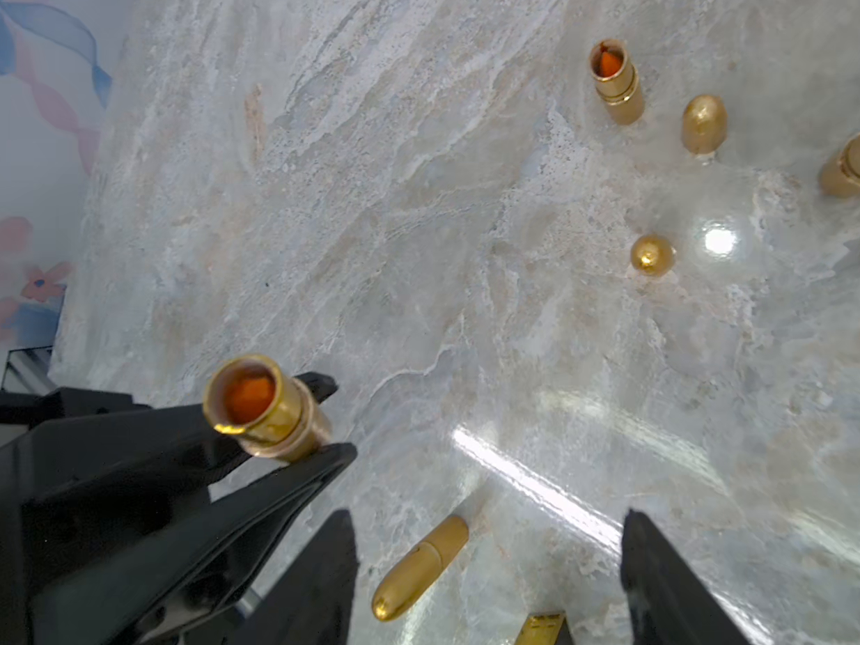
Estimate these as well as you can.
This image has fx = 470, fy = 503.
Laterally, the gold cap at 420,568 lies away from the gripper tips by 1.5 in to the left.
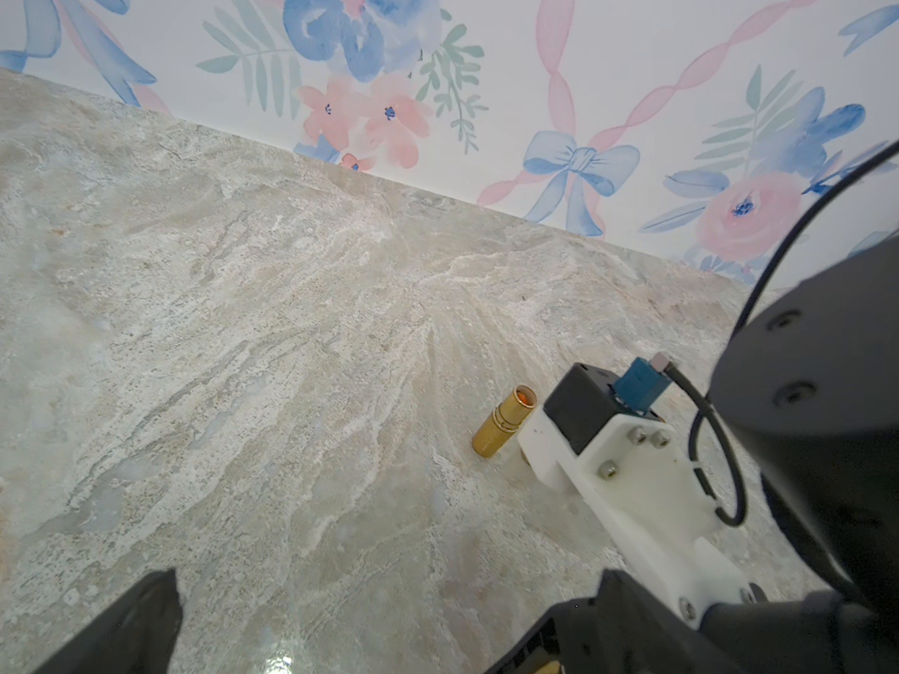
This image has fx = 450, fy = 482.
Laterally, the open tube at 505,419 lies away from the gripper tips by 2.9 in to the right.
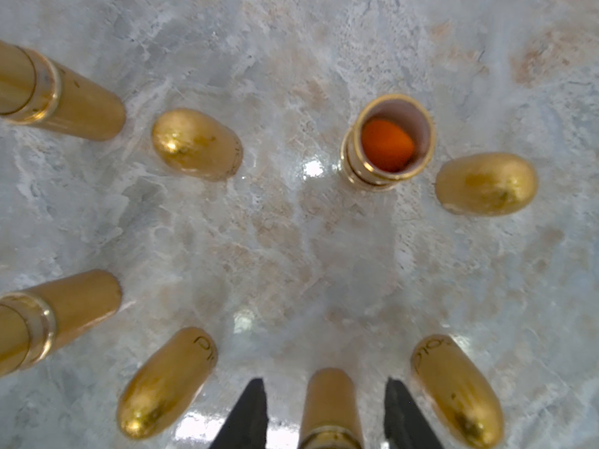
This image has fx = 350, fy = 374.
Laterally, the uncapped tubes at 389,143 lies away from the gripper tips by 0.5 in to the right.
